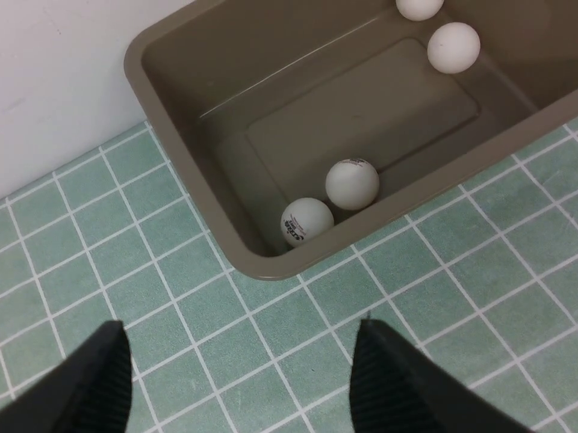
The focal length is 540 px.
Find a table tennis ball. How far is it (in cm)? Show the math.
Location: (353, 175)
Edges: (325, 184), (379, 184)
Span in pixels = 379 - 325 = 54 px
True span ≈ 4.0 cm
Distance from the camera = focal length * true span / span in pixels = 540 * 4.0 / 54 = 40.0 cm
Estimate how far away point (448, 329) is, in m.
0.385
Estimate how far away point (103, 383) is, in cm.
9.6
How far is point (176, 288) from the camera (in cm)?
43.4
